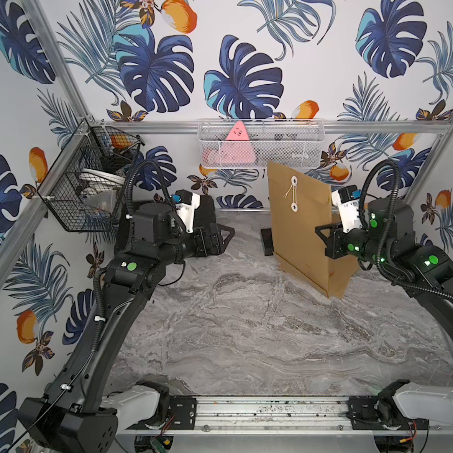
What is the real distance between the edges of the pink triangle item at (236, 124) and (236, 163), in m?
0.120
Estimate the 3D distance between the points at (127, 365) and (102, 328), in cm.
49.9
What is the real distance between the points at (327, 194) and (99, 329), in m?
0.486
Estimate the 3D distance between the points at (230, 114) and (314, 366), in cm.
83.3
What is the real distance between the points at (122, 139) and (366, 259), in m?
0.862
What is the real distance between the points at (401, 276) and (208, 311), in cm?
64.4
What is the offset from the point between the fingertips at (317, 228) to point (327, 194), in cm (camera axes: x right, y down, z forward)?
0.2, -6.8, -8.1
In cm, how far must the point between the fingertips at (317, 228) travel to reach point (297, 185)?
11.5
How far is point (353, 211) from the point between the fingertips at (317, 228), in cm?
12.0
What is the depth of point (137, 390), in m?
0.628
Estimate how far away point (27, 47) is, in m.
0.714
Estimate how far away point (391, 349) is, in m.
0.873
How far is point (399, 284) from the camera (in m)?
0.474
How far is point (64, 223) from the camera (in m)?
0.788
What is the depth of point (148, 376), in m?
0.822
